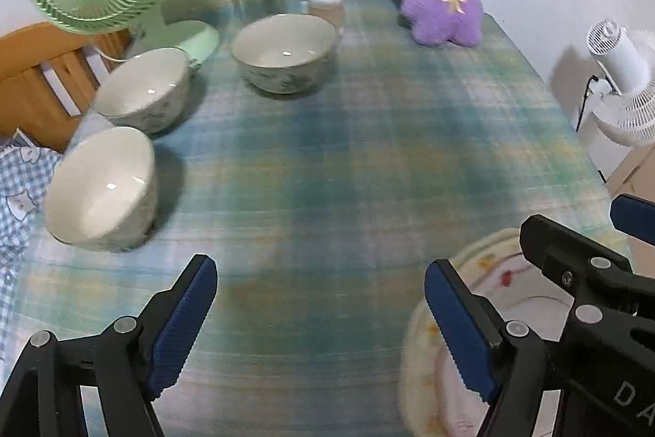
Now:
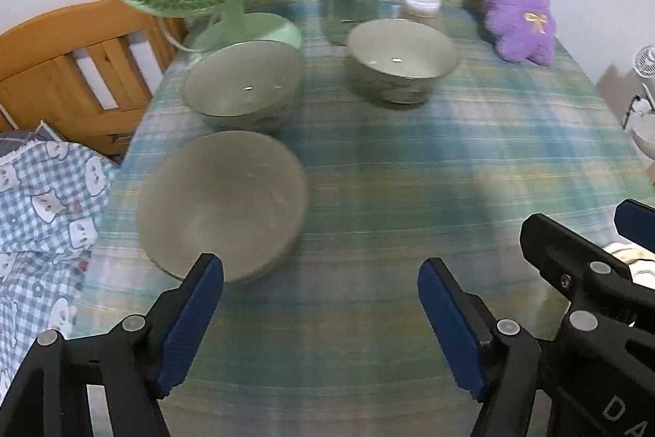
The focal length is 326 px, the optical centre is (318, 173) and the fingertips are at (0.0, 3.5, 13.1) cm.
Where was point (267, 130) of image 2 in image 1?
[155, 126]
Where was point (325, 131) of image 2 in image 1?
[215, 124]
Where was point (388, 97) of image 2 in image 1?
[266, 88]
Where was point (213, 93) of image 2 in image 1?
[122, 98]
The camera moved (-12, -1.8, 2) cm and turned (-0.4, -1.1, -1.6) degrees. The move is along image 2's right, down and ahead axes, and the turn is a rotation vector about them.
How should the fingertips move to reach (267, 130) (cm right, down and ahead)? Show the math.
Same point in image 1: (155, 126)
Lens distortion: too large to triangulate
Estimated depth ≈ 30.8 cm
Right of the camera ≈ -5.0 cm
Down from the camera ≈ -4.1 cm
Offset = (right, down, depth) - fingertips = (-5.0, -4.1, 30.8) - (0.0, 3.5, 13.1) = (-5.0, -7.6, 17.7) cm
If I closed now, would that point be between the fingertips? no
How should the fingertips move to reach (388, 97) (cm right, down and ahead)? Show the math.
Same point in image 1: (266, 88)
Lens distortion: small
Corrected for the turn = (266, 88) rotated by (0.4, 1.1, 1.6) degrees = (275, 84)
Parallax in x = 275 - 388 = -113 px
Pixels from centre = 275 - 318 = -43 px
Depth = (focal length · move right - pixels from centre · move ahead) / parallax = (326 · (-12) - (-43) · 2) / (-113) = (-3912 - (-86)) / (-113) = -3826 / (-113) = 33.9 cm
Right of the camera ≈ 7.5 cm
Down from the camera ≈ -8.1 cm
Offset = (right, down, depth) - fingertips = (7.5, -8.1, 33.9) - (0.0, 3.5, 13.1) = (7.5, -11.6, 20.8) cm
If I closed now, would that point be between the fingertips? no
